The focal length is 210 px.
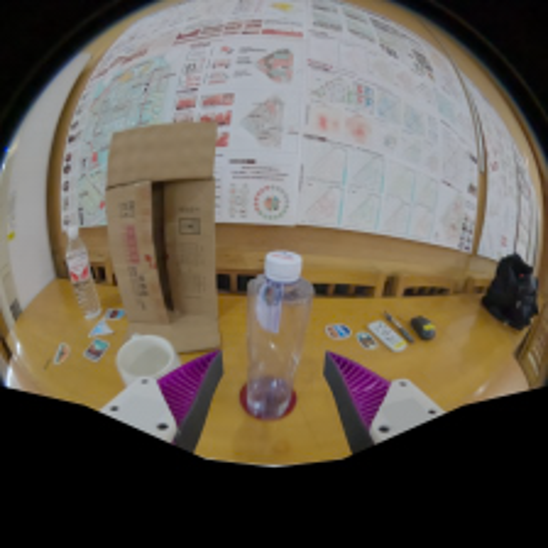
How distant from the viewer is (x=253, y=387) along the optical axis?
9.12 inches

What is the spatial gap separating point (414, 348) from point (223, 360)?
42.7 cm

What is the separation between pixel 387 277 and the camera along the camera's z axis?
649mm

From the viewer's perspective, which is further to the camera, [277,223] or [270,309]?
[277,223]

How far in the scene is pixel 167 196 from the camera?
0.355 m

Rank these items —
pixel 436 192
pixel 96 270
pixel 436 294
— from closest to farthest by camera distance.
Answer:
pixel 436 192, pixel 96 270, pixel 436 294

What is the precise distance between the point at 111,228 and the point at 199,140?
231mm

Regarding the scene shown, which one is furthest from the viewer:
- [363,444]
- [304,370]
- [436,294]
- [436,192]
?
[436,294]

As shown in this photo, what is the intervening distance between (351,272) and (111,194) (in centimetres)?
64.0

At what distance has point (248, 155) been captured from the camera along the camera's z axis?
465 mm

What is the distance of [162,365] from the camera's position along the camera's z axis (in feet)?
0.746

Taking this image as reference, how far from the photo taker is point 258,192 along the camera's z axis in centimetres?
50.4

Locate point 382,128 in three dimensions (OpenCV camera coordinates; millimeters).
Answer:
(311, -415, 444)

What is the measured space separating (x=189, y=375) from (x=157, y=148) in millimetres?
360

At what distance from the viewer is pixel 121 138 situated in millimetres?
242

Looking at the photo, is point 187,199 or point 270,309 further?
point 187,199

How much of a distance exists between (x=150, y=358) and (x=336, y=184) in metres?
0.554

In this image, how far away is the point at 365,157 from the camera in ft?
1.586

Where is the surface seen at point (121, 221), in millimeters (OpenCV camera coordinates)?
(-280, -94, 307)

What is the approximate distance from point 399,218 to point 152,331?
724mm

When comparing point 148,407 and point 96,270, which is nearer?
point 148,407

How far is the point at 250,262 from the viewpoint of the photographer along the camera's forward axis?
1.963 feet

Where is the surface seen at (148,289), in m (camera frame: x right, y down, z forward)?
(-0.250, 0.033, 0.370)
